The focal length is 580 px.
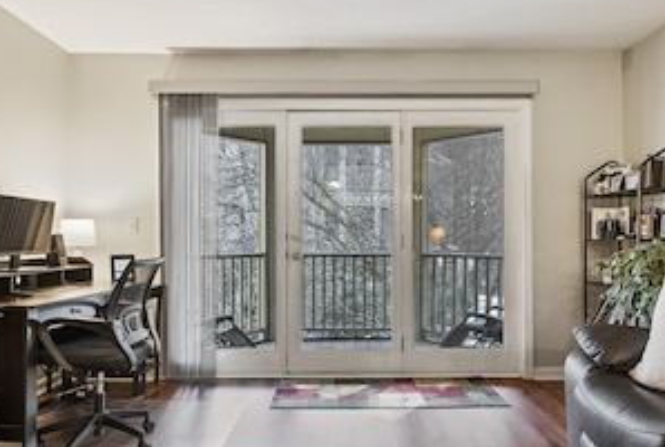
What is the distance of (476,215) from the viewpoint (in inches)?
166

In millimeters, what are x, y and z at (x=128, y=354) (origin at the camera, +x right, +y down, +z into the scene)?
(-969, 625, 2785)

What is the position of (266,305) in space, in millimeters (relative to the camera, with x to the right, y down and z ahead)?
(-477, 602, 4273)

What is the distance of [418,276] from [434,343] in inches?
19.8

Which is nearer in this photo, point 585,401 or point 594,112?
point 585,401

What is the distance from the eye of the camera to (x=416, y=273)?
4.20 m

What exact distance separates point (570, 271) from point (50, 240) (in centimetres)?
355

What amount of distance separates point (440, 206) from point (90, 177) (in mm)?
2534

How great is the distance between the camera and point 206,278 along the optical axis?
4.14m

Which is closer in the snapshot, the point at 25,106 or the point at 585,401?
the point at 585,401

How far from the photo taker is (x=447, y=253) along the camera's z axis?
4227mm

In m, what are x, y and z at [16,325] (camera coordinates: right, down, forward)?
(-1.44, 0.47, 2.69)

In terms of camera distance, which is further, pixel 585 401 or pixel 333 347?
pixel 333 347

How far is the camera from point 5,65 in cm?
351

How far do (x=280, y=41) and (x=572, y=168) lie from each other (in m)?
2.26

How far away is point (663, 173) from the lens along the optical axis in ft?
11.8

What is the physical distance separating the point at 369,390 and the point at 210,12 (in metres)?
2.57

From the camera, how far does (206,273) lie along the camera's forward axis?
4.14 m

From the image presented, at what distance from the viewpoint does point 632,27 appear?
3.68 meters

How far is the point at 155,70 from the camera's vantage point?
13.8 ft

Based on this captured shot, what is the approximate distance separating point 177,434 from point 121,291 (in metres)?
0.83
